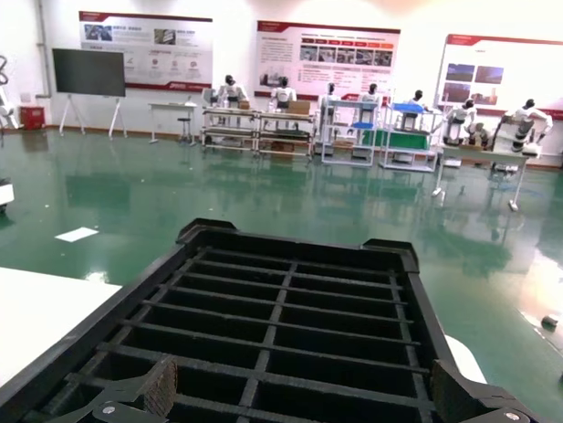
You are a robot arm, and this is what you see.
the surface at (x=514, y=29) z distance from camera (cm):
623.9
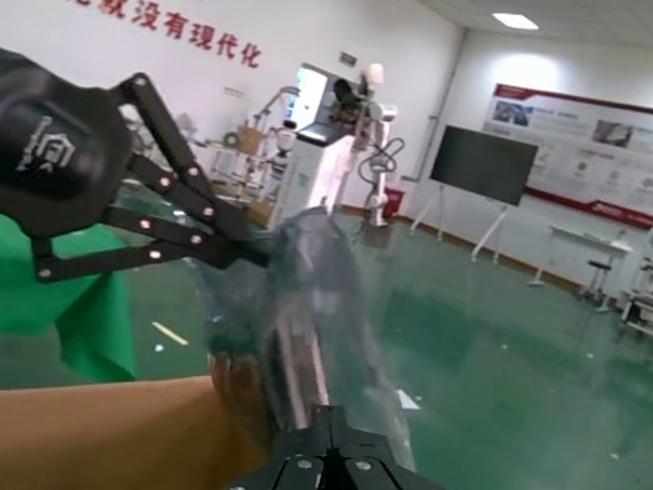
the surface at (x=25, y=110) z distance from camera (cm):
24.6
